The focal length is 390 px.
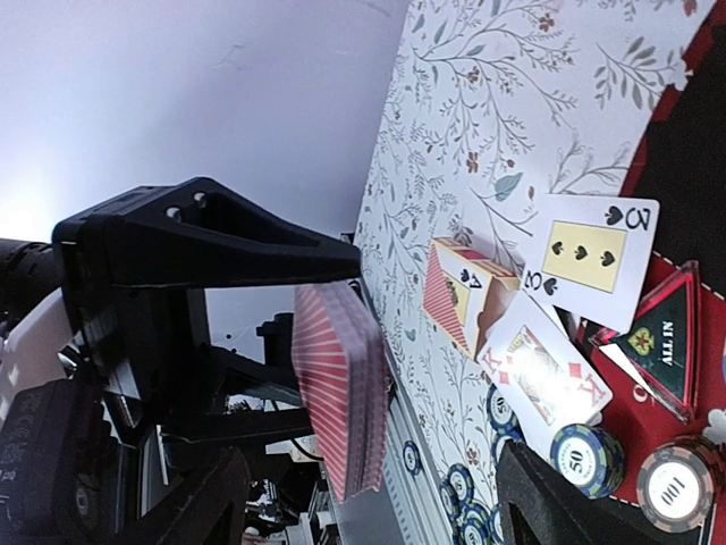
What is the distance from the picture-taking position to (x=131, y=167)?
0.497 meters

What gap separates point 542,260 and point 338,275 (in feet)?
0.474

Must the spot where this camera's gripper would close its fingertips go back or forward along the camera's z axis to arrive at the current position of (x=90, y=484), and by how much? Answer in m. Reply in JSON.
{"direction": "back", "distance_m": 0.020}

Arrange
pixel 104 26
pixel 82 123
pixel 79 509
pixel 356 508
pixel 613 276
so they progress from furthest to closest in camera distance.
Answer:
pixel 356 508, pixel 82 123, pixel 104 26, pixel 613 276, pixel 79 509

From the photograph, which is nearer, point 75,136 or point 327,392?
point 327,392

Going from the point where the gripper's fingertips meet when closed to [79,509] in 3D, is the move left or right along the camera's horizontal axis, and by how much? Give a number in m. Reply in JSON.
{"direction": "left", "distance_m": 0.071}

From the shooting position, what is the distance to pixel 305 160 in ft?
1.876

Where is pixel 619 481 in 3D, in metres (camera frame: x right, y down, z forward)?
(0.128, 0.106, 0.145)

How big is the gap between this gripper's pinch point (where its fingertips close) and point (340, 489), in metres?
0.026

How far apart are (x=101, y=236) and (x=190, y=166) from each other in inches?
19.36

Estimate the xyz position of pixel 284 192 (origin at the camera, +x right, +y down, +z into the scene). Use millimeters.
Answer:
(-129, -123, 597)

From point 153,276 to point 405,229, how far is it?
0.337 metres

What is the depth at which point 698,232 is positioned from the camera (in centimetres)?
12.0

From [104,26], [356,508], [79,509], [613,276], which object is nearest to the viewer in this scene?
[79,509]

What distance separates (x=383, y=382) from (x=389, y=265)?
1.213ft

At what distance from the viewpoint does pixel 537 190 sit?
0.224 m

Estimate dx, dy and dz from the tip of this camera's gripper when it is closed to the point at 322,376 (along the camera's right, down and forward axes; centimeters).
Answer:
(-1.4, -2.0, 2.1)

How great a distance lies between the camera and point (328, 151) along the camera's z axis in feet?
1.870

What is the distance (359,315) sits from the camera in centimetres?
10.3

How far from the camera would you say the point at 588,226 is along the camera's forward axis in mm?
180

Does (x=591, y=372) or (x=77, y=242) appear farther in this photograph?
(x=591, y=372)

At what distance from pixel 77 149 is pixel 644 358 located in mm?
674

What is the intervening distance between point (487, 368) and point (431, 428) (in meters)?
0.136

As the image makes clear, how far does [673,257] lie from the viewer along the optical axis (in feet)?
0.437

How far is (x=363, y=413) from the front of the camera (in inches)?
3.76

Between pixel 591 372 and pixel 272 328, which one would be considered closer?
pixel 591 372

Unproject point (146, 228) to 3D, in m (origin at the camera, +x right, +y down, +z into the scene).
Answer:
(-0.062, -0.012, 0.098)
